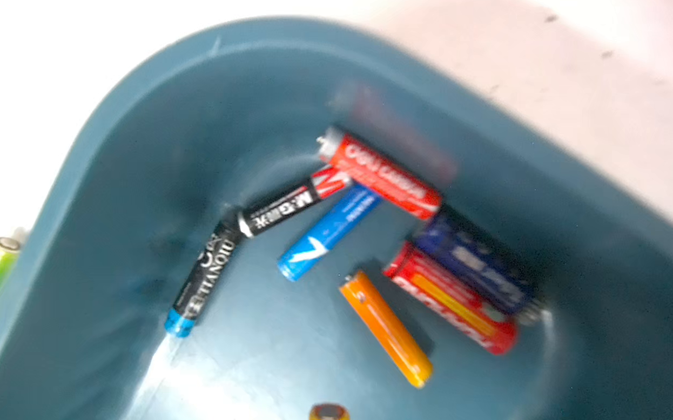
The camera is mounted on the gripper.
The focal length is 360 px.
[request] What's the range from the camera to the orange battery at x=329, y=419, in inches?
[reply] 3.1 in
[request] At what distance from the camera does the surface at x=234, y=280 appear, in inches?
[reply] 5.2 in
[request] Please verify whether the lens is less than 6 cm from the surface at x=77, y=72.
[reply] No
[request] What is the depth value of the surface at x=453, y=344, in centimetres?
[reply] 13.2 cm
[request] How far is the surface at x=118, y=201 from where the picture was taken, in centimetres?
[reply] 8.8 cm
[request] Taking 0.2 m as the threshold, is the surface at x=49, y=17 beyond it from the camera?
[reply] No
